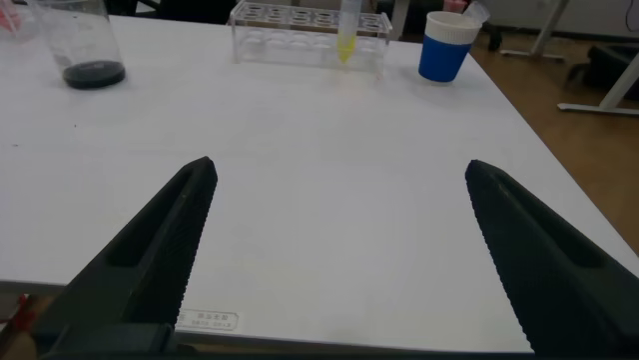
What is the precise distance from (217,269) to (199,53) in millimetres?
428

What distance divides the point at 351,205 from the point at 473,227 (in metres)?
0.111

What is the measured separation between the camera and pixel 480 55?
8.641 feet

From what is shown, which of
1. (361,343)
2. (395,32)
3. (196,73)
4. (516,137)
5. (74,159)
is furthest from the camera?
(395,32)

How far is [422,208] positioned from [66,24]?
450 mm

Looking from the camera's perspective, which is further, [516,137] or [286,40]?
[286,40]

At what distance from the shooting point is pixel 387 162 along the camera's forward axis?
354mm

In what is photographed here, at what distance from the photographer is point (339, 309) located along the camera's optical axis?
0.747 ft

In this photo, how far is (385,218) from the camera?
0.293 m

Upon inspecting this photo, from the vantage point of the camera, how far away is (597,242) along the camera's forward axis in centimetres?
28.6

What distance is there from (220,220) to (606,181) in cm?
196.5

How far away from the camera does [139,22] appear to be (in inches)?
24.67

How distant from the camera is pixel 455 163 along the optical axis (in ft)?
1.185

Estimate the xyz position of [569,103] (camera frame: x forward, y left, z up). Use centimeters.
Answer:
(214.0, -168.5, 53.2)

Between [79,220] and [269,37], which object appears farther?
[269,37]

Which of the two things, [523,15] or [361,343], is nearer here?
[361,343]

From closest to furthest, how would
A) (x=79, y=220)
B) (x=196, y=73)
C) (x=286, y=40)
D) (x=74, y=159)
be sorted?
(x=79, y=220) < (x=74, y=159) < (x=196, y=73) < (x=286, y=40)

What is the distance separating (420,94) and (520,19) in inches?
140.99

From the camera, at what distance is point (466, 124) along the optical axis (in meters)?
0.423

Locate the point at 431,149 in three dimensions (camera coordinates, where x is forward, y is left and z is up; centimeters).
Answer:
(37.8, -13.4, 3.9)

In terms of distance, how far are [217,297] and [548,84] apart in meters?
2.863

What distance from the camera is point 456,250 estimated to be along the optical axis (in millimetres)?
272

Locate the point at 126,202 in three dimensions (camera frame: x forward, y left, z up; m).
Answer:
(0.286, 0.169, -0.017)
